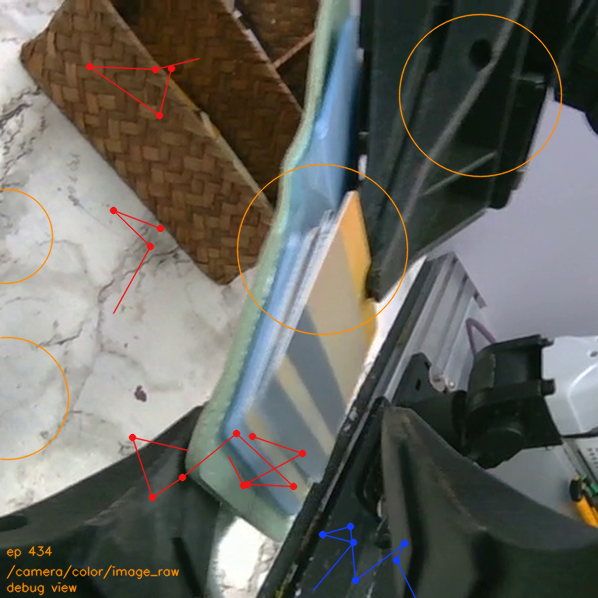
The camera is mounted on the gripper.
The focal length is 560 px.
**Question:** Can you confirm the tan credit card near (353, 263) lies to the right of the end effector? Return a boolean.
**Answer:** True

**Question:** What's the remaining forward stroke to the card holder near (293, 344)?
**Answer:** Roughly 0.7 centimetres

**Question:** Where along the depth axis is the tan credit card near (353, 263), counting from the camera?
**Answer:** Roughly 16.4 centimetres

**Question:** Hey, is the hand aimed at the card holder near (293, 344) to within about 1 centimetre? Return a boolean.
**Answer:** False

